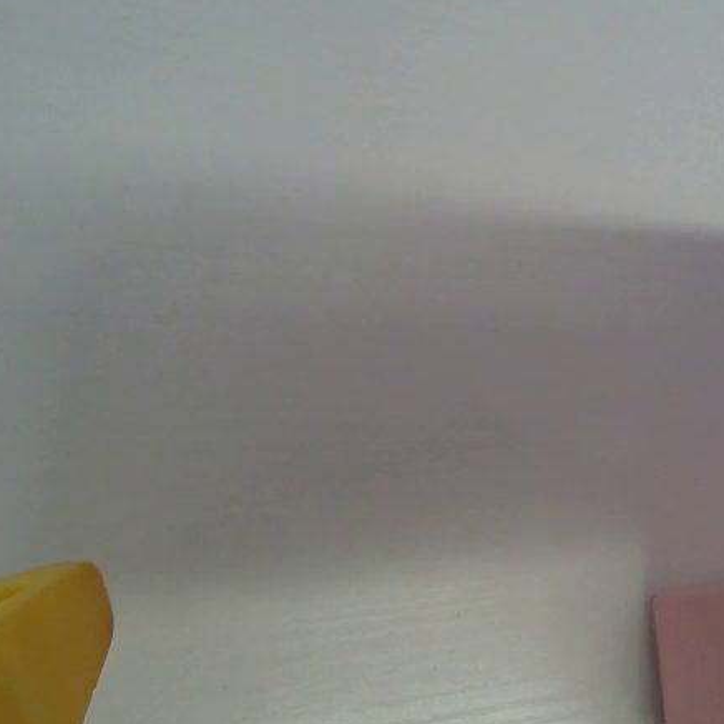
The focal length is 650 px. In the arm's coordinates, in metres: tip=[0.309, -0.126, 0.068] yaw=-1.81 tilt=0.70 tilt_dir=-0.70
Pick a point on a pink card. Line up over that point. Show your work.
Pink card: at (716, 675)
Spot straight below the gripper: (358, 549)
Error right in the image ≈ 0.091 m
Error up in the image ≈ -0.033 m
Image right, in the arm's axes = (cos(yaw), sin(yaw)) = (cos(-1.81), sin(-1.81)) = (-0.237, -0.972)
Image up, in the arm's axes = (-sin(yaw), cos(yaw)) = (0.972, -0.237)
Move = error right × image right + error up × image up = 0.091 × (-0.237, -0.972) + (-0.033) × (0.972, -0.237) = (-0.054, -0.081) m
New position = tip + move = (0.309, -0.126) + (-0.054, -0.081) = (0.255, -0.207) m
Distance to move = √((-0.054)² + (-0.081)²) = 0.097 m
Lined up before the move (within 0.02 m)? 0.097 ≥ 0.02, so no
